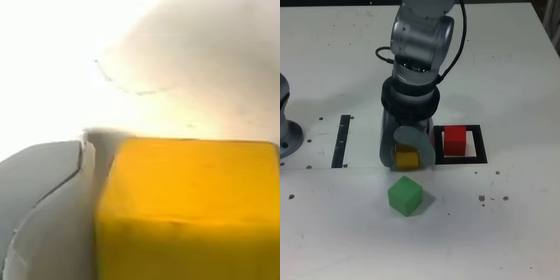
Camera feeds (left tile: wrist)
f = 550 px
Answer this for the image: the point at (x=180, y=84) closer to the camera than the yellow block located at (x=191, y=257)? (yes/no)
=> no
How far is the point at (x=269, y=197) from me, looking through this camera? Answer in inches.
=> 4.8 inches
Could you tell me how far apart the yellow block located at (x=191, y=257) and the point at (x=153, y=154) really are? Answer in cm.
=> 3.3 centimeters
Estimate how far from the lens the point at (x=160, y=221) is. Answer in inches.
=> 4.6 inches
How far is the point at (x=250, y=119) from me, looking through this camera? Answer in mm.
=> 145 millimeters
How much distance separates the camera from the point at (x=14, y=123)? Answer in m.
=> 0.153 meters
